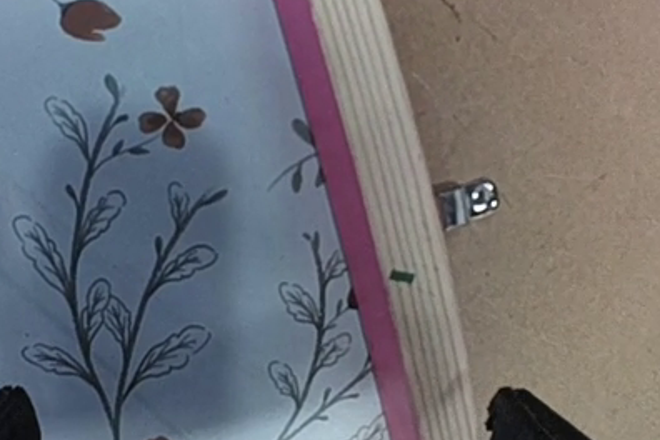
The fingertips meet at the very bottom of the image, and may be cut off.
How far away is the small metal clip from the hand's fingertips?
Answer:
6.1 cm
